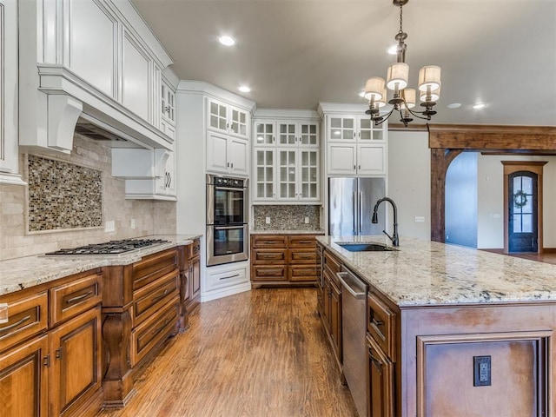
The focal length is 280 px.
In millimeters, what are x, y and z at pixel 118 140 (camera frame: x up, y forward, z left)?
(618, 2561, 1445)

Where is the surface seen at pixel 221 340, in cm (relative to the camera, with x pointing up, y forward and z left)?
(-124, 265, 53)

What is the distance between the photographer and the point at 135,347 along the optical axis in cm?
192

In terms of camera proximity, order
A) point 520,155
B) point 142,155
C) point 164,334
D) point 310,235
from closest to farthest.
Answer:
1. point 164,334
2. point 142,155
3. point 310,235
4. point 520,155

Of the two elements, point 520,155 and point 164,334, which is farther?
point 520,155

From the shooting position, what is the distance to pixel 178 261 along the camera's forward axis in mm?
2818

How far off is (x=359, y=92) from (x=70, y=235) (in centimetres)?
382

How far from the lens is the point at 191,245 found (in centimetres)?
316

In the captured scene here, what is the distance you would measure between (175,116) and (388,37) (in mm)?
2658

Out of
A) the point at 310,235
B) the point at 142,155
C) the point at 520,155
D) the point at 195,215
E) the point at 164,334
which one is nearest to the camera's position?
the point at 164,334

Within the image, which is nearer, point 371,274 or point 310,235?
point 371,274

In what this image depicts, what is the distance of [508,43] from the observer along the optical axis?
9.18ft

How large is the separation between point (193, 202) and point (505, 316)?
133 inches

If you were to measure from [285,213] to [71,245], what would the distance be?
3.35 metres

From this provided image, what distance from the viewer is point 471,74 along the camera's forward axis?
3.46m

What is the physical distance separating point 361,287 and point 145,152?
2.50 meters

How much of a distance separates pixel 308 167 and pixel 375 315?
151 inches

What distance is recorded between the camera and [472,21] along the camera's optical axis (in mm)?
2469

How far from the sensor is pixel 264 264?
14.4 ft

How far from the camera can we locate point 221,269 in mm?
3908

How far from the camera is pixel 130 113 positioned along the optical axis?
2.10 meters

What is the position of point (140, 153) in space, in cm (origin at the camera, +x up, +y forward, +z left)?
(56, 288, 140)

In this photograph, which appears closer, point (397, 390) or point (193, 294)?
point (397, 390)
